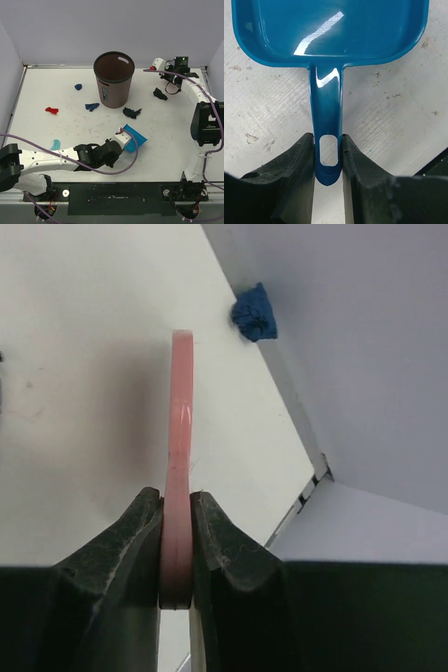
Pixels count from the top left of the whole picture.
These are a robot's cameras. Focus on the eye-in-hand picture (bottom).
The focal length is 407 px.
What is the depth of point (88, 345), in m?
0.250
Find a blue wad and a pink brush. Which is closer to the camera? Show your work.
Blue wad: at (254, 313), depth ~ 31.6 cm
Pink brush: at (181, 411), depth ~ 14.7 cm
Compare the depths: 14.7 < 31.6
Answer: pink brush
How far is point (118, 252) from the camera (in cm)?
25.0
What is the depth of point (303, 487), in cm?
43.3
